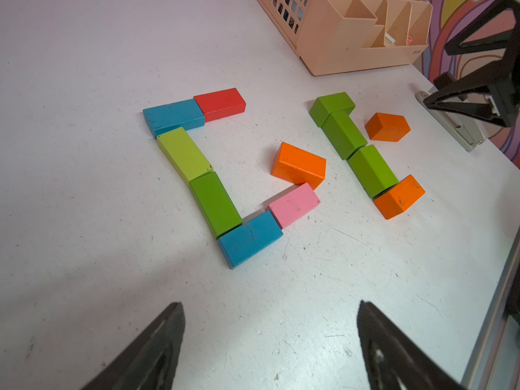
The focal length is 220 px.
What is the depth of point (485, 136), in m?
0.412
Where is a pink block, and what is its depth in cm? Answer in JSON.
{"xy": [301, 201], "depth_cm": 24.8}
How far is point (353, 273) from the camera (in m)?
0.245
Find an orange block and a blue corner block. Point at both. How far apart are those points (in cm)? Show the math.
Orange block: pixel (299, 167), depth ≈ 25.1 cm
Blue corner block: pixel (260, 232), depth ≈ 21.7 cm
Gap across the image ≈ 7.7 cm
Depth gap = 25.1 − 21.7 = 3.4 cm
Distance = √(gap across the image² + depth gap²) = √(7.7² + 3.4²) = 8.4 cm
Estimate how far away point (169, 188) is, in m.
0.224
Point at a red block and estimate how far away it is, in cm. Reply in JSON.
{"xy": [223, 103], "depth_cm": 27.7}
